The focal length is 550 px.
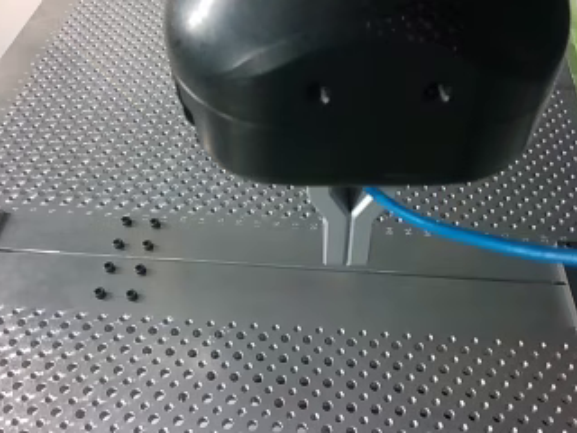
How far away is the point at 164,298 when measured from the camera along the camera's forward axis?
51.9 centimetres

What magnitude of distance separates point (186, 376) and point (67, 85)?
1.511 feet

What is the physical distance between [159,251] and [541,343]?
0.372 metres

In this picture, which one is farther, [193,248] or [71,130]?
[71,130]

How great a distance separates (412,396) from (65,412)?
0.284m

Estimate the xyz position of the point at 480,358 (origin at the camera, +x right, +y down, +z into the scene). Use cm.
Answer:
(16.9, 12.4, 47.5)

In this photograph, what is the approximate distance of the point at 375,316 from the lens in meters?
0.503

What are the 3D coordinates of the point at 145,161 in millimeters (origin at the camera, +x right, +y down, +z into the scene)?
(-166, -64, 645)

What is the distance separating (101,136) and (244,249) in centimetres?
25.2

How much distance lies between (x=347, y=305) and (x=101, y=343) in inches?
8.79

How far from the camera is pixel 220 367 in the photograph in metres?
0.472

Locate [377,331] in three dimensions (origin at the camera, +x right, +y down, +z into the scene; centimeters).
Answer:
(8.1, 10.4, 49.3)

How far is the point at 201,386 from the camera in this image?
46.0 centimetres

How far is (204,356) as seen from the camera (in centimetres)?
47.9

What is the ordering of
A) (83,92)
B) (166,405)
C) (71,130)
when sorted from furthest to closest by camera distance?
(83,92) > (71,130) > (166,405)

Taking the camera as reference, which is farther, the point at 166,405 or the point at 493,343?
the point at 493,343

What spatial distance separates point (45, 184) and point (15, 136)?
0.101 meters

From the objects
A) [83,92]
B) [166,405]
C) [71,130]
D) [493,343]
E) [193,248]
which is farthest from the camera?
[83,92]

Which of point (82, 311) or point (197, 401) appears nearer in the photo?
point (197, 401)

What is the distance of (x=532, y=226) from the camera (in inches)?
22.60

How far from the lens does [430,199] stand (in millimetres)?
600

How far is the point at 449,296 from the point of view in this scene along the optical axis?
0.517m

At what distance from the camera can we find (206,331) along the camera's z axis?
495 mm
